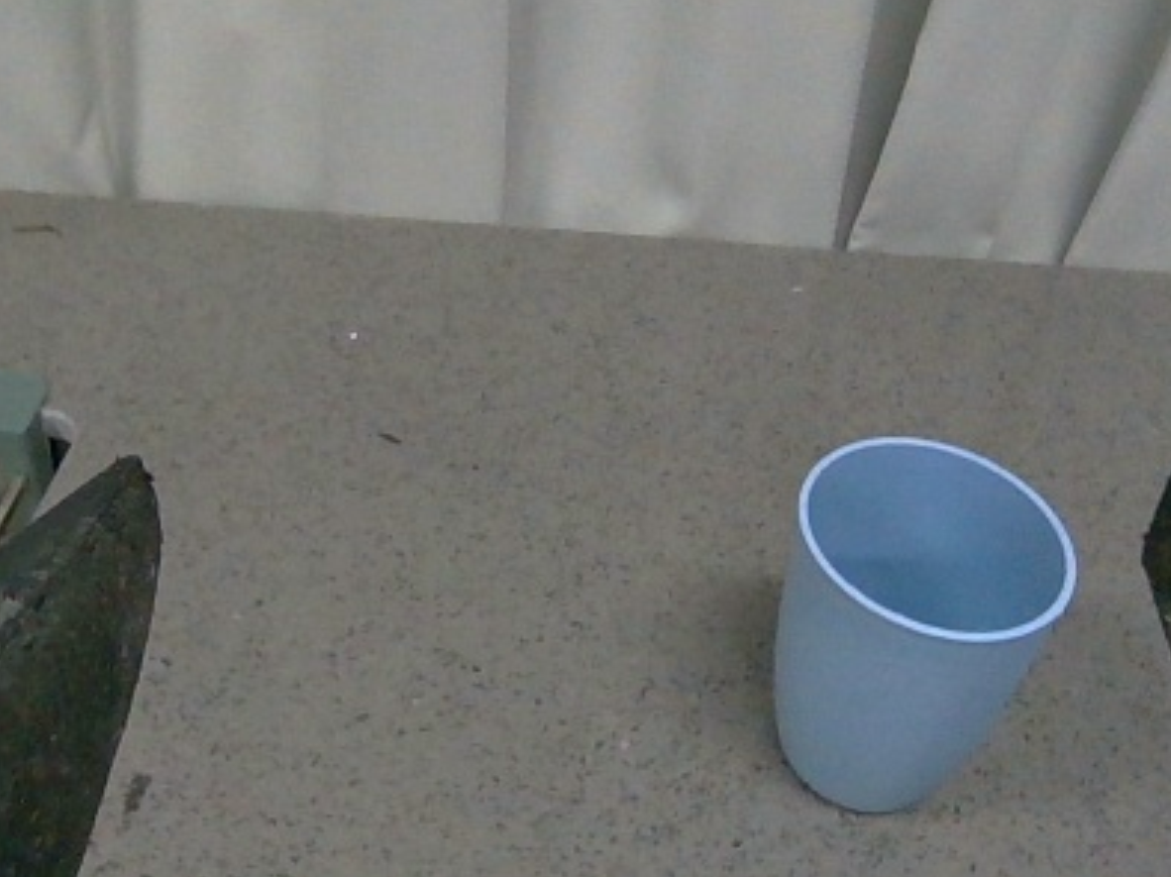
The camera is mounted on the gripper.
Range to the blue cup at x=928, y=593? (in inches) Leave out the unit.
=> 15.2
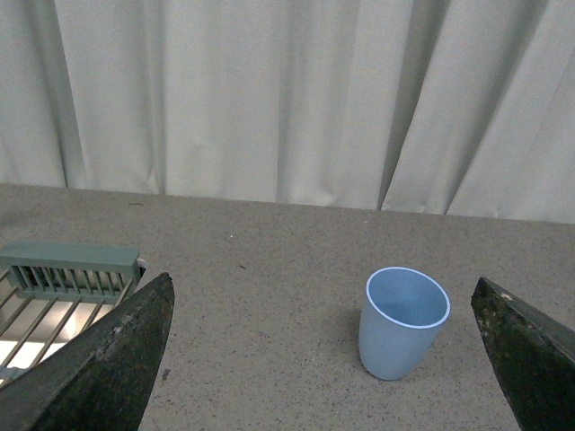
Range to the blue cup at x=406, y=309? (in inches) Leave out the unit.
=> 15.1
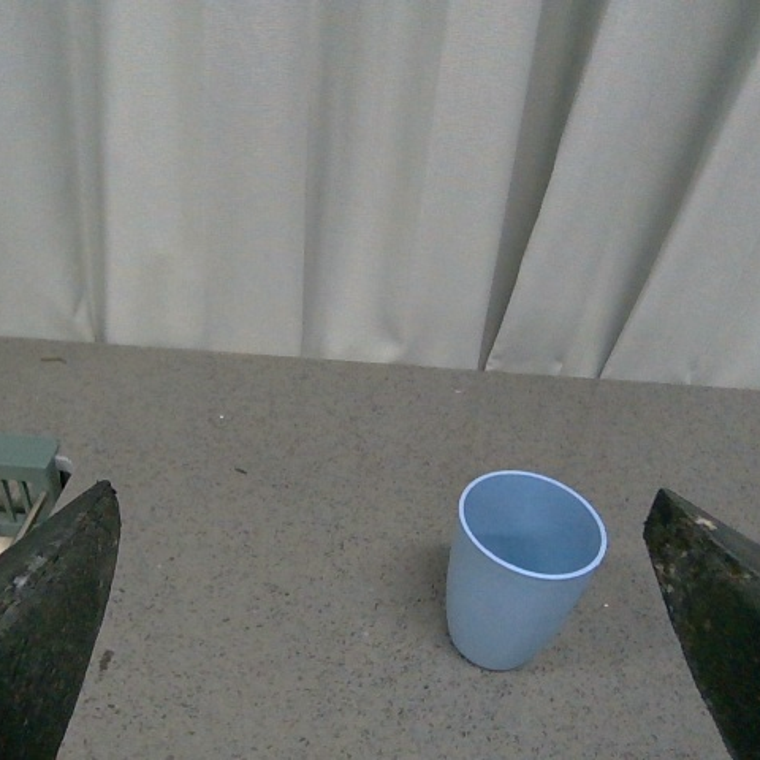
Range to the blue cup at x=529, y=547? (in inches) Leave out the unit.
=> 15.1
